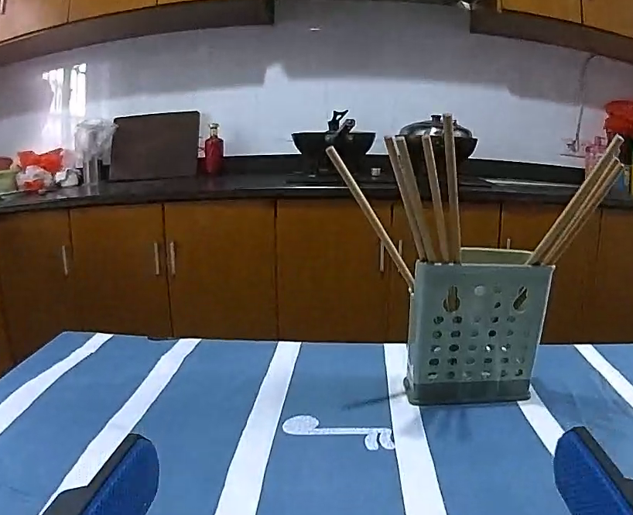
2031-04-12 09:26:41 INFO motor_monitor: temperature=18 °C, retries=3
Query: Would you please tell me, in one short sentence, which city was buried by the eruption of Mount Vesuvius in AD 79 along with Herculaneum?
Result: Pompeii was buried along with Herculaneum.
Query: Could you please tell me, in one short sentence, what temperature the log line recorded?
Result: The log line recorded a temperature of 18 °C.
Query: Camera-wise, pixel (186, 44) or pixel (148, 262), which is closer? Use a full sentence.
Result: Comparing how far pixel (186, 44) and pixel (148, 262) are from the camera, the nearer is pixel (148, 262).
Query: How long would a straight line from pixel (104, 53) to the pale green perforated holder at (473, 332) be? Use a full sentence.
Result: Pixel (104, 53) and the pale green perforated holder at (473, 332) are 2.2 meters apart.
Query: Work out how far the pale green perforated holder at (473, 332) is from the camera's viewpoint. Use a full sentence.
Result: The distance between the lens and the pale green perforated holder at (473, 332) is 0.4 meters.
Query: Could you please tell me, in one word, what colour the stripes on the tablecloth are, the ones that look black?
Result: White
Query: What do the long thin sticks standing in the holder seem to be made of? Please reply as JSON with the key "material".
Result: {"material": "wood or bamboo"}
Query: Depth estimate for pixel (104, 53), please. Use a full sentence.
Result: The z-distance from the camera to pixel (104, 53) is 2.0 meters.
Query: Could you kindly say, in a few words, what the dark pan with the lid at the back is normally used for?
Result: Cooking food
